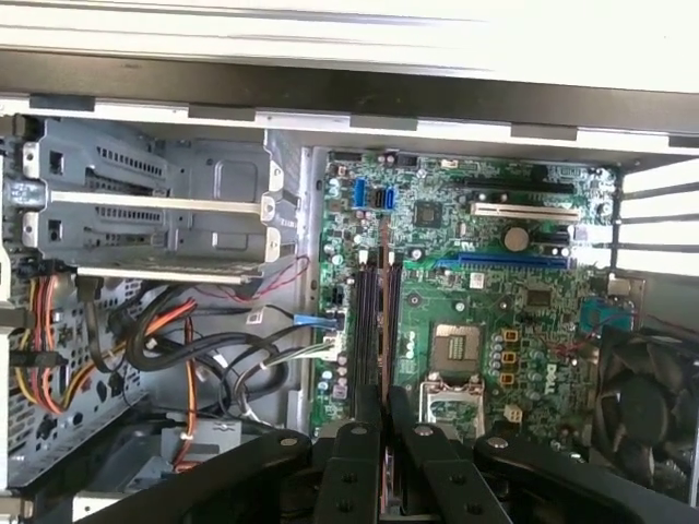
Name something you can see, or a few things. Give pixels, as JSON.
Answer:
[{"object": "drive cage", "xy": [153, 207]}]

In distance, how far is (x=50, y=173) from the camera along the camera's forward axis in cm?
22.1

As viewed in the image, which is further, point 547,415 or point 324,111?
point 547,415

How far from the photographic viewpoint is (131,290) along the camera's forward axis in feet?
1.141

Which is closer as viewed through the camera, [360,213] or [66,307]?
[66,307]

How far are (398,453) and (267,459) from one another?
0.126ft

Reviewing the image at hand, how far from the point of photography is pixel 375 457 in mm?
98

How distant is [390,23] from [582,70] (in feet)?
0.552

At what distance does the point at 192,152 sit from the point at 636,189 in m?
0.361

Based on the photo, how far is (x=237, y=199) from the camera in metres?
0.369

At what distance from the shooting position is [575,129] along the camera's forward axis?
202mm

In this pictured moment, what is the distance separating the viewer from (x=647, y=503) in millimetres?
81

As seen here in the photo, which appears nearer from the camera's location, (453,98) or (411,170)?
(453,98)

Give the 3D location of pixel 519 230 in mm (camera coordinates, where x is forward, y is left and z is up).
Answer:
(351, -138, 29)

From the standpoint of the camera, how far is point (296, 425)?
36.9 cm

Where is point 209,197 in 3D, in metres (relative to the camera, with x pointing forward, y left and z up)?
(0.369, 0.121, 0.060)

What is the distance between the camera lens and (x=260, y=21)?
359 mm

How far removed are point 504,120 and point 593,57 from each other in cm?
24.0
